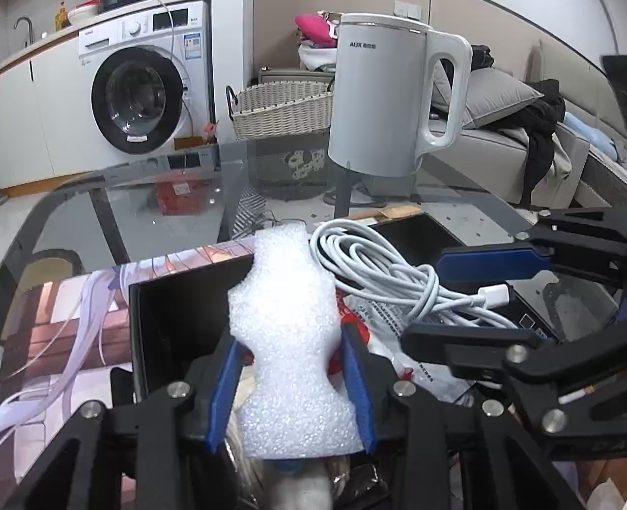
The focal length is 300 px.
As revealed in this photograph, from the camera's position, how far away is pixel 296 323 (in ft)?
0.336

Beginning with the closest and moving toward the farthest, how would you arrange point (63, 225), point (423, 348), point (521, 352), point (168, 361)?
1. point (521, 352)
2. point (423, 348)
3. point (168, 361)
4. point (63, 225)

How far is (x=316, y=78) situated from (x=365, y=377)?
4.826 feet

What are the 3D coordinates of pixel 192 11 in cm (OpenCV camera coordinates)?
(-45.3, -95.9, 82.6)

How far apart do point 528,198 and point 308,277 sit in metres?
1.621

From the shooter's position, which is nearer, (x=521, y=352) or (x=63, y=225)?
(x=521, y=352)

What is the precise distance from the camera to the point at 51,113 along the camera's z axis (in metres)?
0.989

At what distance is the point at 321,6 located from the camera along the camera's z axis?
50.28 inches

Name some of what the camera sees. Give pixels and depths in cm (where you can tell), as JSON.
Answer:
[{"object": "white kettle", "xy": [387, 95], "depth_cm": 34.2}, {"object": "glass table", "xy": [137, 203]}, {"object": "black box", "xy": [178, 316], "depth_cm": 14.6}, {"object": "washing machine", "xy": [142, 90], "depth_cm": 105.6}, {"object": "cable", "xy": [394, 271]}, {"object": "printed mat", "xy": [65, 326], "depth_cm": 17.5}]

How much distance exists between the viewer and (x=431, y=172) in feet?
1.475

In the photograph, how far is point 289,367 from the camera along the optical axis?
0.301 feet

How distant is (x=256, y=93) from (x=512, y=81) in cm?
119.2

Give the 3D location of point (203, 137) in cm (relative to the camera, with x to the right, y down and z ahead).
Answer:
(-44.5, -48.2, 111.5)

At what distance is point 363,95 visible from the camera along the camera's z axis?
0.354m

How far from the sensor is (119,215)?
1.048 feet

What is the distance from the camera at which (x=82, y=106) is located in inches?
39.51

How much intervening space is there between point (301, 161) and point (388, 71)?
0.189 metres

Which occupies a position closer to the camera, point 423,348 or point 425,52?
point 423,348
